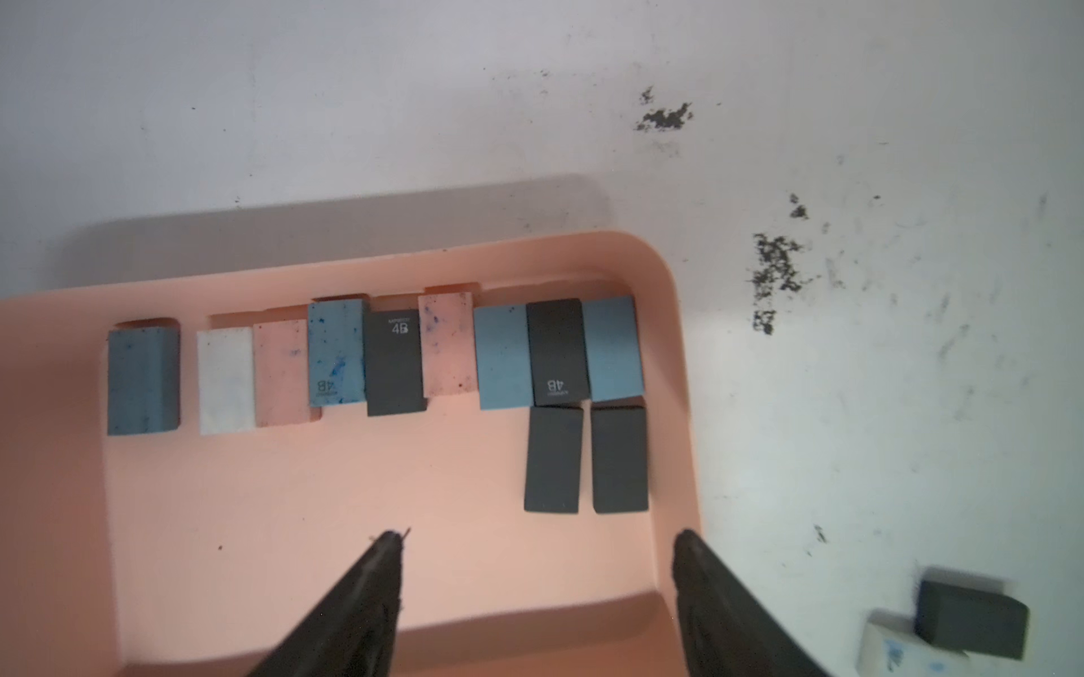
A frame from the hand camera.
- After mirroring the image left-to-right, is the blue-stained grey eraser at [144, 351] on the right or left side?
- Right
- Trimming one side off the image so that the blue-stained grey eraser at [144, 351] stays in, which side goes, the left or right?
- Right
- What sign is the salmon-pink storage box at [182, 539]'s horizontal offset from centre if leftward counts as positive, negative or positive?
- Positive
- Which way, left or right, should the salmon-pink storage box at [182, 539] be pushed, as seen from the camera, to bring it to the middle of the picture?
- Right
